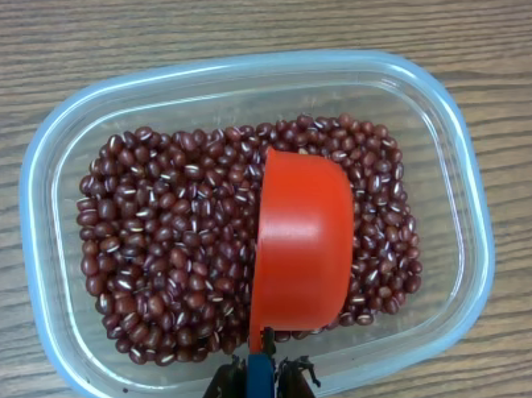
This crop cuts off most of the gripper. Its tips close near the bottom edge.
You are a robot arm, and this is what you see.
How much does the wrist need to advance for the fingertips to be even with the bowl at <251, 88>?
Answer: Roughly 3.5 inches.
